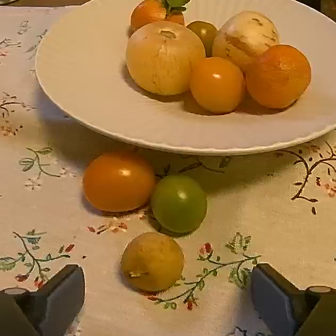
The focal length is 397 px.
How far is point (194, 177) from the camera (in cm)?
21.0
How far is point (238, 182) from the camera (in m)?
0.203
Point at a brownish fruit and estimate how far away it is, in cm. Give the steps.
Pixel: (152, 262)
Endpoints: (123, 253), (181, 273)
Size in pixels = sqrt((181 - 123)**2 + (273 - 253)**2) = 61 px
Physical size ~ 2.6 cm
Depth = focal length * physical size / size in pixels = 397 * 2.6 / 61 = 16.9 cm
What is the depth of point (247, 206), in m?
0.193
